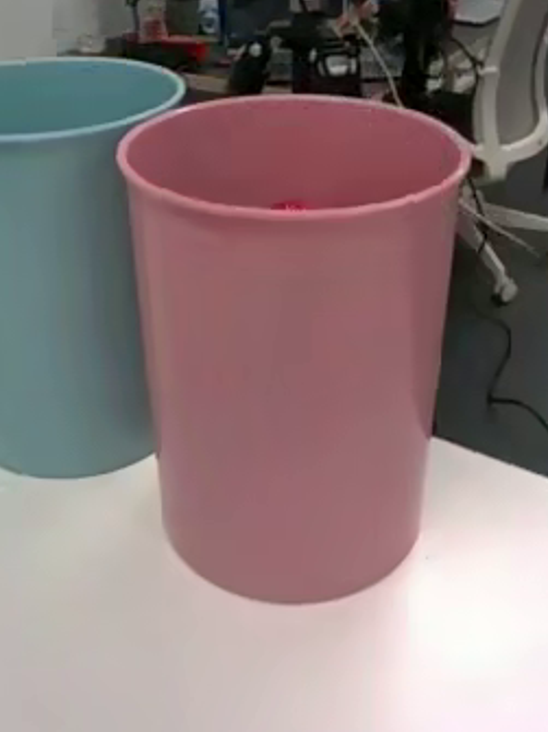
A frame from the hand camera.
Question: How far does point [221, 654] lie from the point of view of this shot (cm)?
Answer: 43 cm

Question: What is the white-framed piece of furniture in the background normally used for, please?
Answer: Sitting on

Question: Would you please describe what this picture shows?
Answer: A pink bin with something red inside stands on a white surface next to a light blue bin, with an office chair, cables and assorted clutter in the background.

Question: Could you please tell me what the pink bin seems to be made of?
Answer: Smooth plastic

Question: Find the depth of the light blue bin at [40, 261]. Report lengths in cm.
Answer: 45 cm

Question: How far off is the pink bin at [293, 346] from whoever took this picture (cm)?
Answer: 37 cm

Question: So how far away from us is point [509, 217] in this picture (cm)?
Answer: 265 cm

